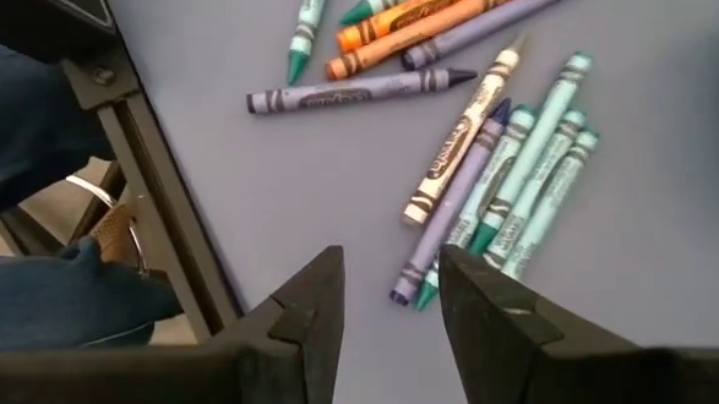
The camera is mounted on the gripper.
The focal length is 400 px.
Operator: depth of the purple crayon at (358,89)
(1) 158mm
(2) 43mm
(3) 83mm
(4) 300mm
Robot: (1) 158mm
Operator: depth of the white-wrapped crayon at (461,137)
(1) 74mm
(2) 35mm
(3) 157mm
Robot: (3) 157mm
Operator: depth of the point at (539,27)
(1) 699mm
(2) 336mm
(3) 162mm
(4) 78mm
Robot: (3) 162mm
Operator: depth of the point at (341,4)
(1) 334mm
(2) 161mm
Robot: (2) 161mm
